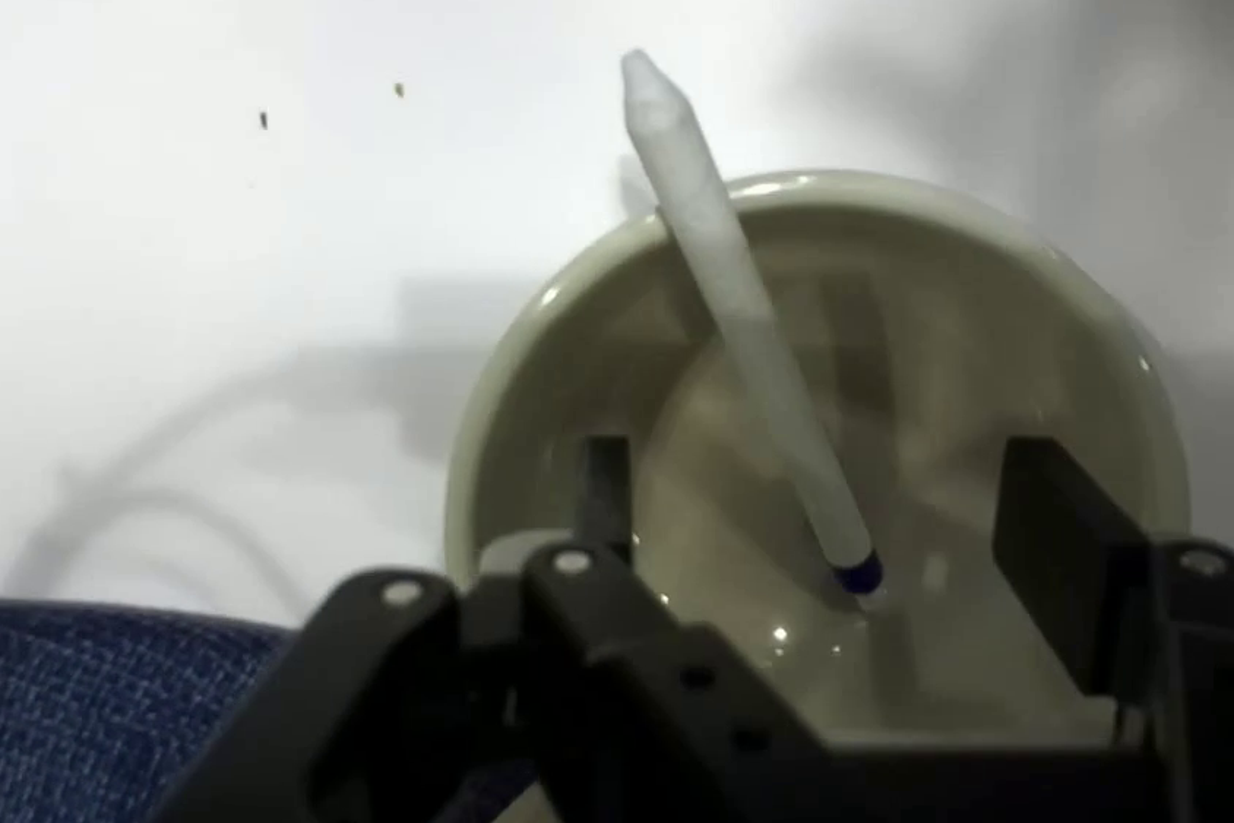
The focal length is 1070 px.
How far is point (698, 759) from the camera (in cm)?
8.5
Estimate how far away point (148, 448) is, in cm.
25.3
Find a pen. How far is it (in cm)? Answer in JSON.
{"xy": [749, 312], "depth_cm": 18.8}
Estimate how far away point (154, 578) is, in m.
0.260
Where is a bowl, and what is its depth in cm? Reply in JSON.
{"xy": [958, 316], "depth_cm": 21.9}
